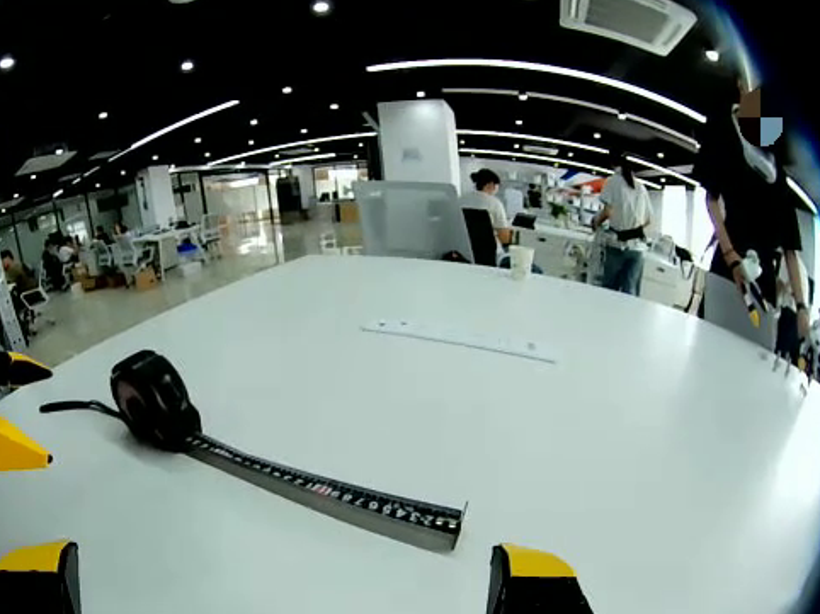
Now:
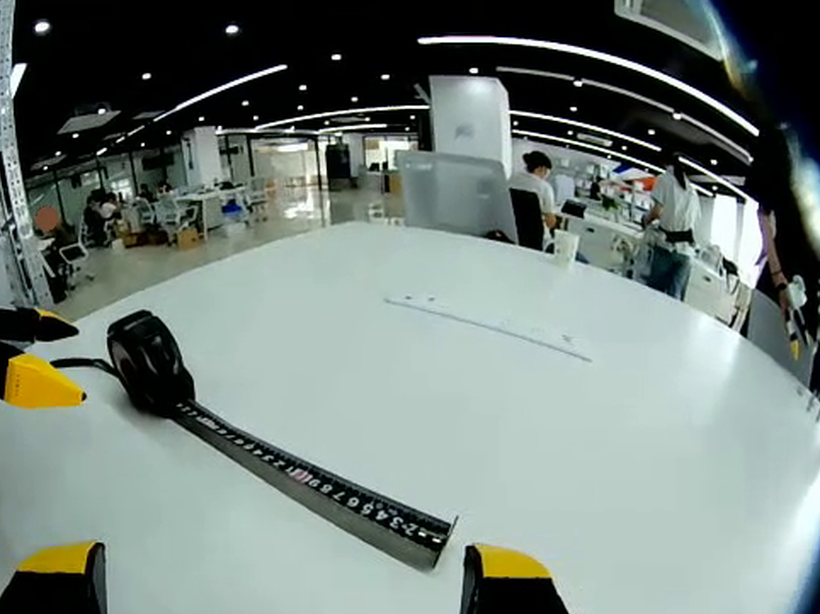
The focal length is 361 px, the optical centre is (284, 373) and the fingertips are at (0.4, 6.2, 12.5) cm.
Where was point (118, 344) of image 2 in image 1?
[125, 383]
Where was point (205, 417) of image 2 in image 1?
[216, 448]
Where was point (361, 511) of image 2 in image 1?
[381, 512]
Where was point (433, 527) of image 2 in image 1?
[447, 515]
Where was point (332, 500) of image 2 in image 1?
[354, 507]
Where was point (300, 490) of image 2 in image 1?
[321, 502]
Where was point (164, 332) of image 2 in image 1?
[171, 370]
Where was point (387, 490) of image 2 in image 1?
[400, 492]
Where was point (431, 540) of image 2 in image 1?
[447, 526]
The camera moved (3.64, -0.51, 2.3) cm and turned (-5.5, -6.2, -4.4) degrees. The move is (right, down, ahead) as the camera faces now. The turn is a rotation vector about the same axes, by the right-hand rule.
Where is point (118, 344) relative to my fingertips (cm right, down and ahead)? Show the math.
In image 1: (125, 383)
Lens distortion: small
Corrected for the turn = (125, 383) rotated by (5.5, 6.2, 4.4) degrees = (170, 338)
Parallax in x = 170 - 118 = 52 px
Pixels from centre = 170 - 284 = -114 px
Depth = (focal length * move right - pixels from centre * move ahead) / parallax = (361 * 3.64 - (-114) * 2.3) / 52 = (1314.04 - (-262.2)) / 52 = 1576.24 / 52 = 30.3 cm
Right of the camera ≈ -15.1 cm
Down from the camera ≈ -2.6 cm
From the fingertips = (right, down, depth) - fingertips = (-15.1, -2.6, 30.3) - (0.4, 6.2, 12.5) = (-15.5, -8.8, 17.8) cm
Between the fingers? no
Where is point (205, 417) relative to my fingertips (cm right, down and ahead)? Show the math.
In image 1: (216, 448)
Lens distortion: small
Corrected for the turn = (216, 448) rotated by (5.5, 6.2, 4.4) degrees = (252, 408)
Parallax in x = 252 - 205 = 47 px
Pixels from centre = 252 - 284 = -32 px
Depth = (focal length * move right - pixels from centre * move ahead) / parallax = (361 * 3.64 - (-32) * 2.3) / 47 = (1314.04 - (-73.6)) / 47 = 1387.64 / 47 = 29.5 cm
Right of the camera ≈ -6.6 cm
Down from the camera ≈ 3.7 cm
From the fingertips = (right, down, depth) - fingertips = (-6.6, 3.7, 29.5) - (0.4, 6.2, 12.5) = (-7.0, -2.5, 17.0) cm
Between the fingers? no
